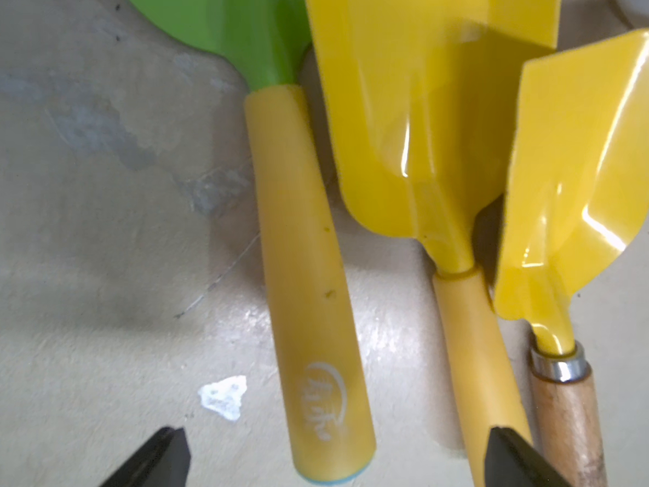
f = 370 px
After a left-right mirror of this image, would the wooden handle at 566,403 sit in the right or left half?
=> left
Judging sizes from this photo as if everything were the same distance away, would you underestimate or overestimate the size of the wooden handle at 566,403 relative to the yellow handle at 310,307?
=> underestimate
If you crop this photo a little at a time from the bottom edge, which of the yellow handle at 310,307 or the wooden handle at 566,403 gets cut off first?
=> the wooden handle
Moving the yellow handle at 310,307 and the wooden handle at 566,403 only sideways so that one eclipses the other as seen from the camera, which gets eclipsed, the wooden handle at 566,403 or the yellow handle at 310,307?
=> the wooden handle
To measure how far the wooden handle at 566,403 is from the gripper, holding the tape's zero end at the gripper, which way would the tape run as seen from the camera, left or right?
=> right
